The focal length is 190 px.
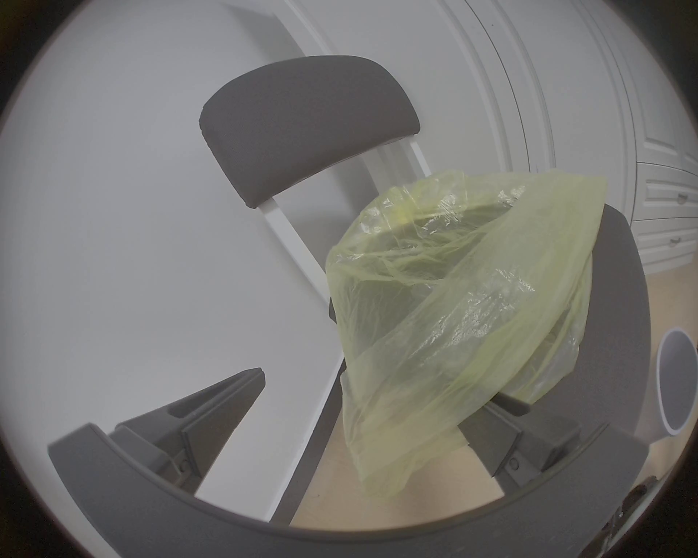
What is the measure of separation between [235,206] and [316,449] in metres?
0.697

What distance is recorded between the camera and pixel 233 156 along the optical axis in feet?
0.598

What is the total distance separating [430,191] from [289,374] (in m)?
0.503

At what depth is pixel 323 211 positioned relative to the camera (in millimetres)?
598

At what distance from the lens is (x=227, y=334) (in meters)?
0.334

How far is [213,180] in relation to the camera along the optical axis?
326mm

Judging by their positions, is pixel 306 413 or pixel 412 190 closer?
pixel 412 190

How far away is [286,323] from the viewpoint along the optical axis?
1.509ft

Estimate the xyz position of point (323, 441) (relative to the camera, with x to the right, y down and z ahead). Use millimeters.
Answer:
(-80, 500, 465)

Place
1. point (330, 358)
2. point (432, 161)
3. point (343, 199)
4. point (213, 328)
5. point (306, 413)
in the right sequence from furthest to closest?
point (343, 199), point (330, 358), point (306, 413), point (432, 161), point (213, 328)

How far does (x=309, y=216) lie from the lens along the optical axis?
552 mm

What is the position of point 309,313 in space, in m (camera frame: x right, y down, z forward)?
(-0.112, 0.097, 0.526)

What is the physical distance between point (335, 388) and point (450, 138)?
0.756 metres

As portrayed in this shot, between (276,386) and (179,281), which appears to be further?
(276,386)

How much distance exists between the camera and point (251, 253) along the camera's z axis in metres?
0.400

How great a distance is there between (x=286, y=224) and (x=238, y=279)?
20.3 centimetres

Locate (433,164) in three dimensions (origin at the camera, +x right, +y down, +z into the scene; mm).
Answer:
(205, -279, 388)

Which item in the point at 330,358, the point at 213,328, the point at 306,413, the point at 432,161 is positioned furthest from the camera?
the point at 330,358

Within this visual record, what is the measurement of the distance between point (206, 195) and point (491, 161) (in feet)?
2.090

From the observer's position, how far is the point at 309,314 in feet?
1.726

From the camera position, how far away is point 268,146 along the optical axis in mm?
196

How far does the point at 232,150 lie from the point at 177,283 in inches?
9.90

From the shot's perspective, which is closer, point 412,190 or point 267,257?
point 412,190
